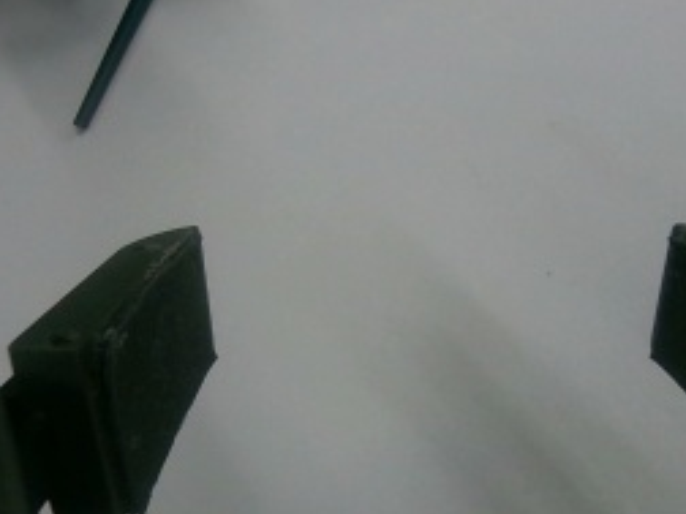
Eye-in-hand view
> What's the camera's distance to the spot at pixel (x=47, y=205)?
24.0 cm
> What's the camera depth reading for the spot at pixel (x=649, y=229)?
17.4 cm
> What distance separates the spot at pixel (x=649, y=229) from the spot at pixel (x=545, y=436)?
7.3 cm
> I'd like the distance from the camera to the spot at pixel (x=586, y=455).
14.4 cm
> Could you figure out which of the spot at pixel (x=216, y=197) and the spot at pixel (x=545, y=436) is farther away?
The spot at pixel (x=216, y=197)
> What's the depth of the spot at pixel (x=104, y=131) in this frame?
25.7 cm
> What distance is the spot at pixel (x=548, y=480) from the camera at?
14.4 cm
